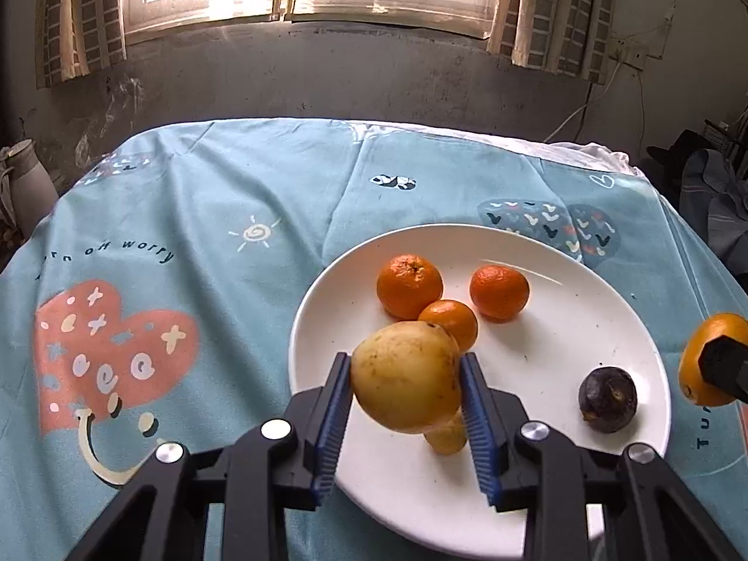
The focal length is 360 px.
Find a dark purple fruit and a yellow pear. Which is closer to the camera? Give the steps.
Dark purple fruit: at (608, 400), depth ≈ 19.4 cm
Yellow pear: at (398, 391), depth ≈ 10.6 cm
Compare the depths: 10.6 < 19.4
Answer: yellow pear
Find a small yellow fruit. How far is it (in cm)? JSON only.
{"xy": [447, 437], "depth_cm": 17.5}
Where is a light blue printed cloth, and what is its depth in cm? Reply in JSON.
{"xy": [197, 202], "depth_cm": 31.8}
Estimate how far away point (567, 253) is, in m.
0.329
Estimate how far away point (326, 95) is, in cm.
90.9
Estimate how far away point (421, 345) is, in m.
0.113
